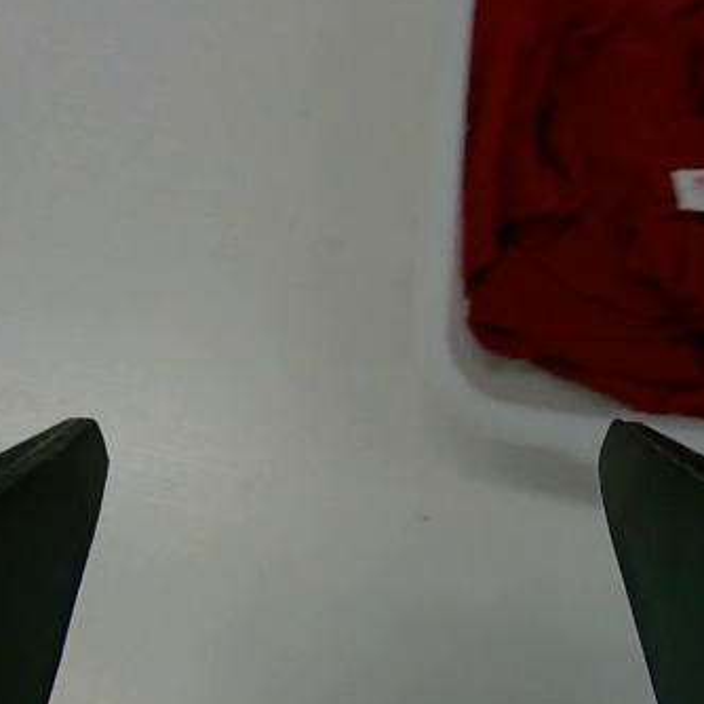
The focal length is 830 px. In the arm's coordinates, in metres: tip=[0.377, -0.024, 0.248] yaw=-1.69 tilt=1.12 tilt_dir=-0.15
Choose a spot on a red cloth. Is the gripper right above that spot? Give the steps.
Red cloth: at (616, 81)
Where the gripper would land: (321, 507)
Error right in the picture ~ 0.139 m
Error up in the picture ~ 0.199 m
Picture right, in the arm's axes = (cos(yaw), sin(yaw)) = (cos(-1.69), sin(-1.69)) = (-0.119, -0.993)
Picture up, in the arm's axes = (-sin(yaw), cos(yaw)) = (0.993, -0.119)
Move = error right * picture right + error up * picture up = 0.139 * (-0.119, -0.993) + 0.199 * (0.993, -0.119) = (0.181, -0.162) m
Target = tip + move = (0.377, -0.024) + (0.181, -0.162) = (0.558, -0.186) m
Length of the move = sqrt(0.181**2 + (-0.162)**2) = 0.243 m
Lined up (within 0.02 m)? 0.243 >= 0.02, so no
